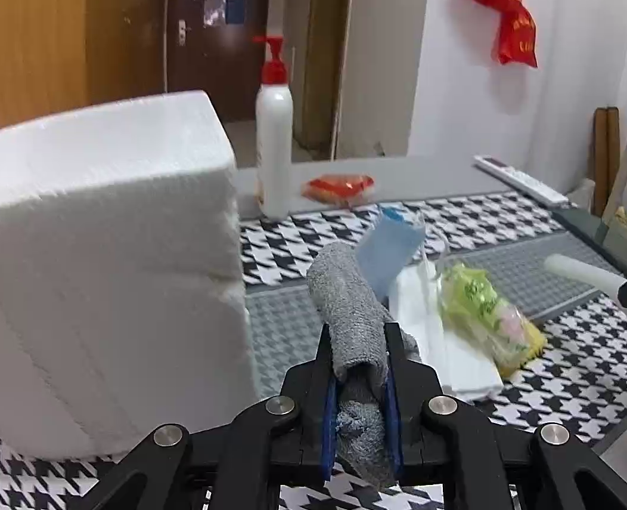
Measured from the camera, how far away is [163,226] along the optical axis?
0.382ft

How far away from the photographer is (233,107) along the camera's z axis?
360.6 cm

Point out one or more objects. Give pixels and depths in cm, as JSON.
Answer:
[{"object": "grey cloth", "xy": [351, 302], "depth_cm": 10.9}, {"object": "houndstooth mat", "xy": [583, 379], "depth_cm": 21.7}, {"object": "large white foam block", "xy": [71, 272], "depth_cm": 11.0}, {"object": "blue mask", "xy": [390, 251], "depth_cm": 25.2}]

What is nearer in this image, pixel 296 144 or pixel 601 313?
pixel 601 313

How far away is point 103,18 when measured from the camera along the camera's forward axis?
1114 mm

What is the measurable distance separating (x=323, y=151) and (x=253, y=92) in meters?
1.375

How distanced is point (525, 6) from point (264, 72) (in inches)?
62.63

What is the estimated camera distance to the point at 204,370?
158mm

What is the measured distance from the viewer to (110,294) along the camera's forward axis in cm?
12.1

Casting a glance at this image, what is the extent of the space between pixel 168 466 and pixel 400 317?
221 mm

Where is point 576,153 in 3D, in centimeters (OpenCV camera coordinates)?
(158.9, -61.7, 175.3)

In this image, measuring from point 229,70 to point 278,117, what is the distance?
3.595 meters

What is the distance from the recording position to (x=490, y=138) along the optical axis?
1526 mm

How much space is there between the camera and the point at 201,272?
0.434ft

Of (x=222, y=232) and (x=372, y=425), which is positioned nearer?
(x=372, y=425)

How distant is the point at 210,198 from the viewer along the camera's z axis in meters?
0.118

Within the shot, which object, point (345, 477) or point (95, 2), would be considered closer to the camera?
point (345, 477)

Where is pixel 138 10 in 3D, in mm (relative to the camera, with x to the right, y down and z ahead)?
(-1157, -1487, 1732)
